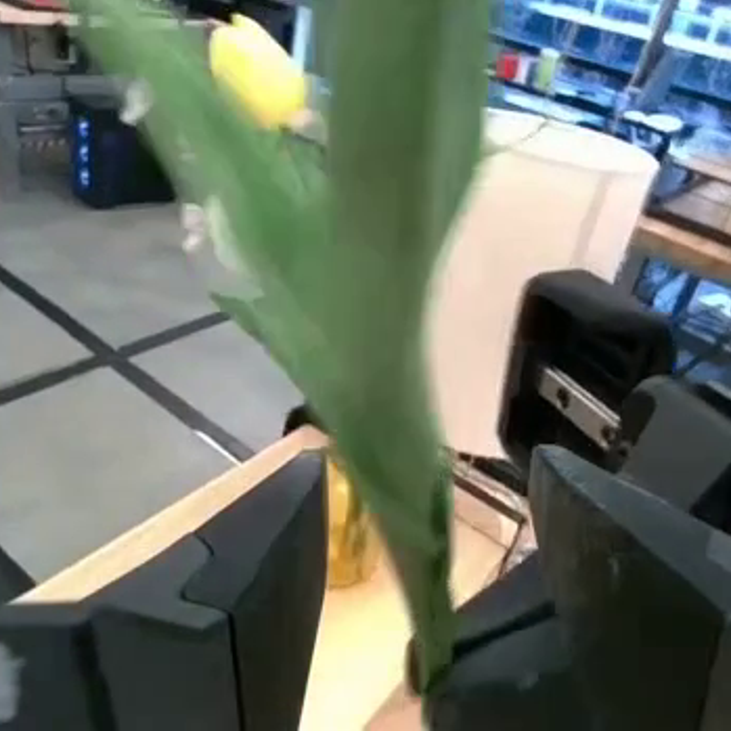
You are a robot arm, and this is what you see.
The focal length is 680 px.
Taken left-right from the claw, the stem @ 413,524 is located 0.2 inches to the left.
